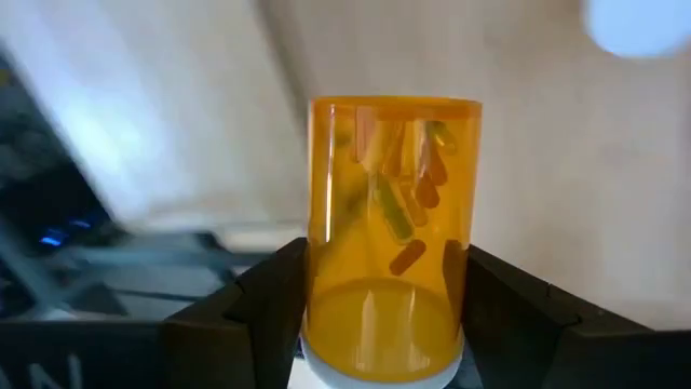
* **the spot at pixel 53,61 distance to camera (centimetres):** 20.7
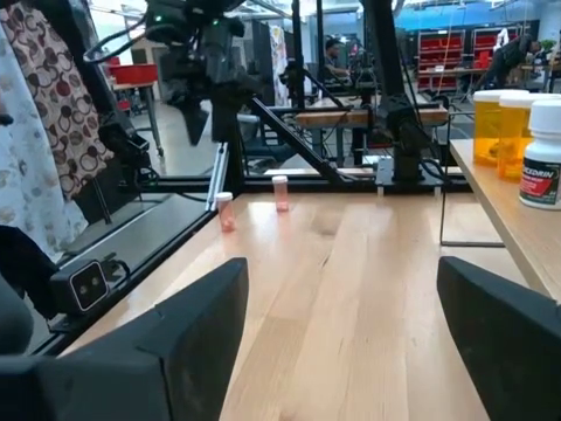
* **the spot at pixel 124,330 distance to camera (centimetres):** 6.7
